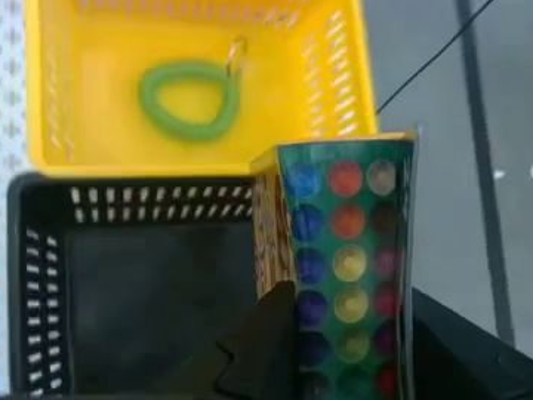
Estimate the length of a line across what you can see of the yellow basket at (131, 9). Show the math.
Real size ~ 15.3 cm
Edges: (27, 62), (367, 62)
Apparent size = 367 - 27 = 340 px
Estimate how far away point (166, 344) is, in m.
0.238
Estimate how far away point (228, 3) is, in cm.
25.9
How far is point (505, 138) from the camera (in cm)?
169.0
